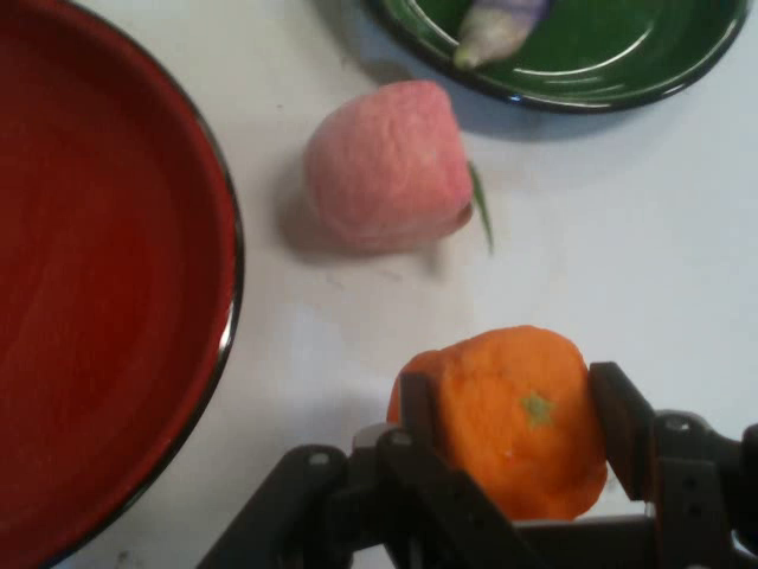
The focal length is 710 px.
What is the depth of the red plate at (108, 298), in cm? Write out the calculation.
Actual size ≈ 18.1 cm
Opposite edges: (121, 33), (121, 513)
Size in the image = 513 − 33 = 480 px
Depth = focal length × actual size / size in the image = 710 × 18.1 / 480 = 26.8 cm
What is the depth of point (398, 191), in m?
0.267
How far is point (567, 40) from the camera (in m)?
0.358
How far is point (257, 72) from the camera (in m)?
0.329
